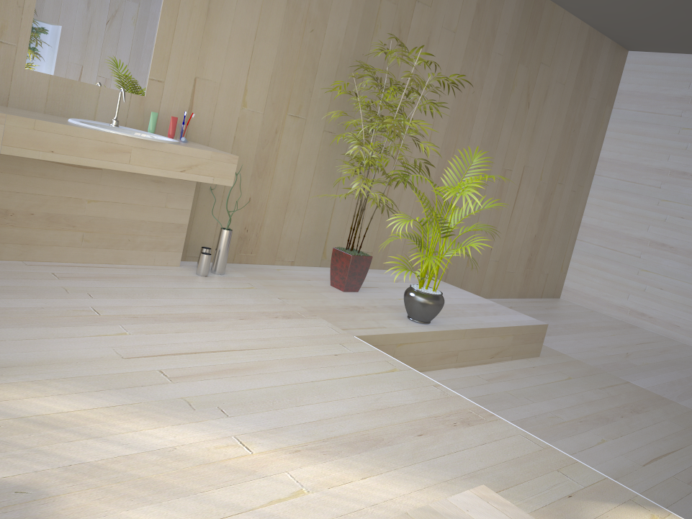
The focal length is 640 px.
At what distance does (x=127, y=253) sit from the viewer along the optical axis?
148 inches

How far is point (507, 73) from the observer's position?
5859 mm

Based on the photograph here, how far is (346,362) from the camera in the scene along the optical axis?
2.99 metres

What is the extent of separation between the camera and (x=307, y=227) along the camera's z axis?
4.78 metres

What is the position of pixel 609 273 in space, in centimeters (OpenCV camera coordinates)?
(304, 16, 735)

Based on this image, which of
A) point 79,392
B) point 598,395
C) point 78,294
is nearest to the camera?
point 79,392

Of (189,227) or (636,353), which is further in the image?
(636,353)

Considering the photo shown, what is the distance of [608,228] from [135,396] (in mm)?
6457

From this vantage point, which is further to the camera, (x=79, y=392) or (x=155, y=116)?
(x=155, y=116)

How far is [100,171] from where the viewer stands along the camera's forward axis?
3.50m

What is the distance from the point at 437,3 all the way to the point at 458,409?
3.53 m

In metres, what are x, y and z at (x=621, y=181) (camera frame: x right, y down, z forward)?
(3.18, -0.90, 7.27)

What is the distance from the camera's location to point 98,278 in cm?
338

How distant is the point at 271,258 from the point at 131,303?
1626 millimetres

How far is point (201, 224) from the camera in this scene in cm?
417

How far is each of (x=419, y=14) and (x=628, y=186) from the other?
12.1 ft

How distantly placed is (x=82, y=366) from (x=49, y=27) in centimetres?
192

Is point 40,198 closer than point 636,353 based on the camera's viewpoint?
Yes

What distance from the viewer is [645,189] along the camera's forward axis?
23.2 ft

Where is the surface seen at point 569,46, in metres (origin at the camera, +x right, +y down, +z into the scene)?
(2.30, -2.19, 6.41)

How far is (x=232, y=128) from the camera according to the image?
412cm

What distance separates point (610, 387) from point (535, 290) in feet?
9.41

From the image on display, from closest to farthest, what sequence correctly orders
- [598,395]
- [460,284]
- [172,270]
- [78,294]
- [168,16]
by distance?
[78,294]
[168,16]
[172,270]
[598,395]
[460,284]
